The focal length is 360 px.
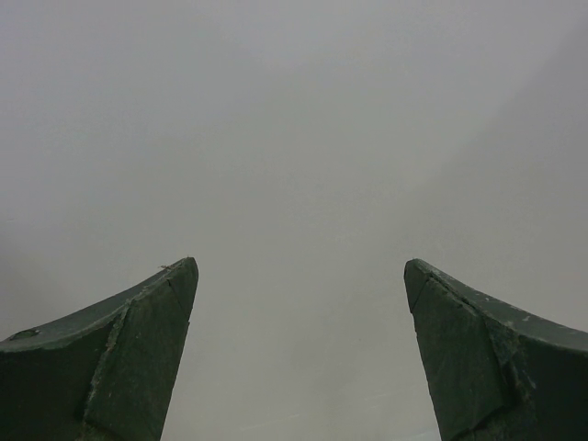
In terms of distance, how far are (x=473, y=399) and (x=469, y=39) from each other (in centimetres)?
41.8

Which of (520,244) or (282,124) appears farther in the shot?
(520,244)

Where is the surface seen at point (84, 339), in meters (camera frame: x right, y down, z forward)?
(-0.045, 0.025, 0.074)

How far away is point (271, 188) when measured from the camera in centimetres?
38.7

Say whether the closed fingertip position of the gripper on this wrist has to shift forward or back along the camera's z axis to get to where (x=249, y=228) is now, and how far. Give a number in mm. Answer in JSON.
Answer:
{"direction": "forward", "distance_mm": 245}

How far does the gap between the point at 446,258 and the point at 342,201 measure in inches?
6.84

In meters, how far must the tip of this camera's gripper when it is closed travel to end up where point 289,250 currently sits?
0.266

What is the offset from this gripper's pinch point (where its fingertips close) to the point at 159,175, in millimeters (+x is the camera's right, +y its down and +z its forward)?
(-138, -65, 204)

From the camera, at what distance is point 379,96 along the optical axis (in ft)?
1.271

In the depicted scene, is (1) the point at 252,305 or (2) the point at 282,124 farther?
(1) the point at 252,305

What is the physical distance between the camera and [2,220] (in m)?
0.328

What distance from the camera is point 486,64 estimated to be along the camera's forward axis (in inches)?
16.11

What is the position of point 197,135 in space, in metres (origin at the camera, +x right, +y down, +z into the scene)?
(-0.099, -0.084, 0.351)

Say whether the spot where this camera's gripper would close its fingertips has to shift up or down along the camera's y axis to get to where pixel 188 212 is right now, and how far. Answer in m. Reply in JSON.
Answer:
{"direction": "up", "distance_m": 0.028}

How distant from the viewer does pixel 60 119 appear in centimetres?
31.6

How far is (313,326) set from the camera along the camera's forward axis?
453mm

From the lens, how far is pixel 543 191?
48.3 cm

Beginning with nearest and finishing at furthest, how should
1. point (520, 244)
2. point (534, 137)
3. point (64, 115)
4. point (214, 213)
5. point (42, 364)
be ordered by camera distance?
point (42, 364) → point (64, 115) → point (214, 213) → point (534, 137) → point (520, 244)

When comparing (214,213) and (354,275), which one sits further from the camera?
(354,275)

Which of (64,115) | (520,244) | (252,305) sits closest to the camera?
(64,115)

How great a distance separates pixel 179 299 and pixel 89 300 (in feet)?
0.996

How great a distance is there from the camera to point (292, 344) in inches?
17.85

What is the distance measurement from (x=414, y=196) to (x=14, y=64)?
414 millimetres

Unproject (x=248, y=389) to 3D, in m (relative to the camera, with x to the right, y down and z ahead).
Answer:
(-0.064, 0.214, 0.456)

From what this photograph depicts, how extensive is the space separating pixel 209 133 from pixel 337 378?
35.7cm

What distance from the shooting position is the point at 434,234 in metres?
0.459
